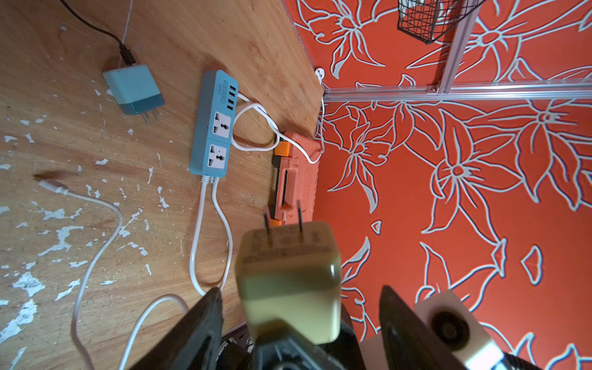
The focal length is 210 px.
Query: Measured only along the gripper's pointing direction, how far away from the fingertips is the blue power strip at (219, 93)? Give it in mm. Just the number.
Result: 289
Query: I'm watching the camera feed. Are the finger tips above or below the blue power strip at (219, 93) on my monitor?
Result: below
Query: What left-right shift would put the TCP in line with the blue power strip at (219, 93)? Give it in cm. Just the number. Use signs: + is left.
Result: 12.7
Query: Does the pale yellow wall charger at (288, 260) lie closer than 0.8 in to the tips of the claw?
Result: no
